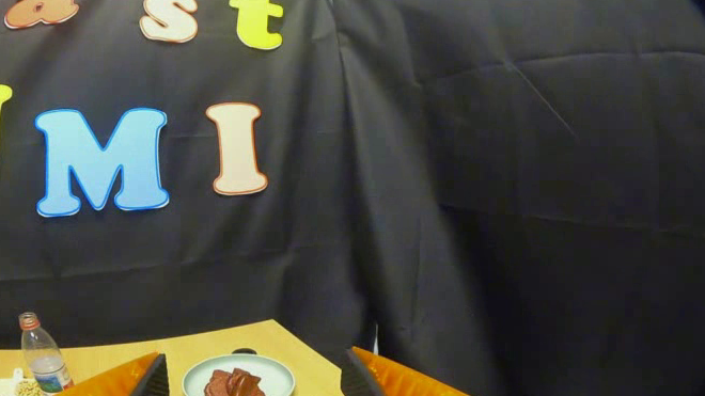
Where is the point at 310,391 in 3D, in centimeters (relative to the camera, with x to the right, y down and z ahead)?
(-5.1, 39.0, 52.6)

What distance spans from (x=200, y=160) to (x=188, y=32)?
484 millimetres

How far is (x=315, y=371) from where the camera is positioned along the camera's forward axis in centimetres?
59.5

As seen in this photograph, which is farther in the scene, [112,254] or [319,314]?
[319,314]

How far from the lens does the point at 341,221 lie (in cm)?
109.9

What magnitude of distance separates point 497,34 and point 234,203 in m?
0.934

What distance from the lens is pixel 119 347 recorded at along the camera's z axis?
580 millimetres

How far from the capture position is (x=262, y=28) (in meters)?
1.041

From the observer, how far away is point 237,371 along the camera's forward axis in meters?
0.536

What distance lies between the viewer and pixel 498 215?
0.829 meters

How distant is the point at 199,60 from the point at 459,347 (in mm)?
1218

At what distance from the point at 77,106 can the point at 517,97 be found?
1.136 m

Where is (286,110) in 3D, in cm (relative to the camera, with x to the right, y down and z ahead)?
(-19.8, -31.8, 105.3)

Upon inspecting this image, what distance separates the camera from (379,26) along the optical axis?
109.3 centimetres

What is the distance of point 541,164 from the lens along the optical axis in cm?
74.2

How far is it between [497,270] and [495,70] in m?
0.578

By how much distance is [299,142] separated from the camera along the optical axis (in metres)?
1.093

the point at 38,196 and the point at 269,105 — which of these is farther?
the point at 269,105

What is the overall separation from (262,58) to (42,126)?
728mm

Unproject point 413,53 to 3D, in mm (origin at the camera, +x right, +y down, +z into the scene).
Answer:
(225, -510, 1002)

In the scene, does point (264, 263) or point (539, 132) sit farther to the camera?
point (264, 263)
